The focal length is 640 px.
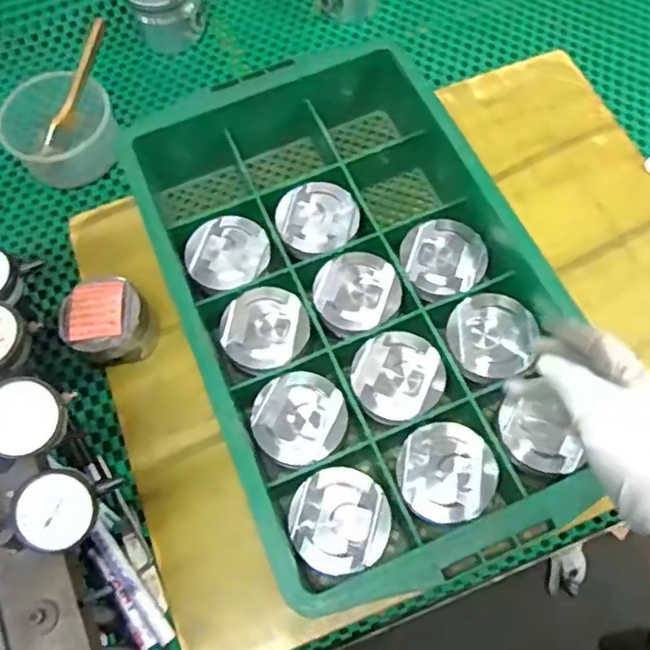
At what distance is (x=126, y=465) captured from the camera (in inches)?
25.12

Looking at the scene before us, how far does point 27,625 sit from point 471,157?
53.8 cm

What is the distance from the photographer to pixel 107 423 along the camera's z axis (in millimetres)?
651

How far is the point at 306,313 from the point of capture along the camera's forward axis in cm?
61.0

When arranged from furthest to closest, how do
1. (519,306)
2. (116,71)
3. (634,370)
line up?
1. (116,71)
2. (519,306)
3. (634,370)

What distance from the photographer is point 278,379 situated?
584 millimetres

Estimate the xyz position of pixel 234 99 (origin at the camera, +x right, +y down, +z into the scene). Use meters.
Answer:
(-0.097, -0.241, 0.688)

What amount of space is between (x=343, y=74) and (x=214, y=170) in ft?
0.59

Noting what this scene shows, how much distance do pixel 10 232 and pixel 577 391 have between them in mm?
641

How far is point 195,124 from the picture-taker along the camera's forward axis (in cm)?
68.3

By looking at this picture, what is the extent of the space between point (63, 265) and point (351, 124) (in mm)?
374

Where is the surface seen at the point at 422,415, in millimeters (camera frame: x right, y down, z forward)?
(86, 80, 569)

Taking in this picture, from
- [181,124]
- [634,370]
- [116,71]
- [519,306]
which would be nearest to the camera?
[634,370]

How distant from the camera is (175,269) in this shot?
23.98 inches

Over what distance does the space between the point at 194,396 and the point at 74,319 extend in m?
0.14

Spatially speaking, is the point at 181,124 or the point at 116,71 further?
the point at 116,71

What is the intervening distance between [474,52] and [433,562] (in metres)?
0.66

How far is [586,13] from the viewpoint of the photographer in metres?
0.88

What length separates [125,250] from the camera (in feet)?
2.44

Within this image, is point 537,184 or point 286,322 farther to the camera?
point 537,184

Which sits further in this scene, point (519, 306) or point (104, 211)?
point (104, 211)

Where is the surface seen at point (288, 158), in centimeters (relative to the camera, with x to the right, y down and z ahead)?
(-4.3, -19.7, 75.9)

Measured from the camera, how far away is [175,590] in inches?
22.74
